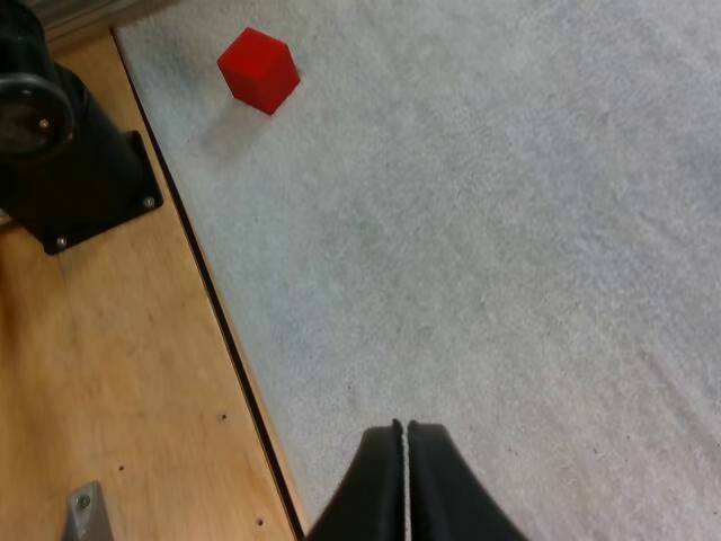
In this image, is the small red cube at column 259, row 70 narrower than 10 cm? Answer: Yep
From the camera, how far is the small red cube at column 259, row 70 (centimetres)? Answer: Roughly 51.0 cm from the viewpoint.
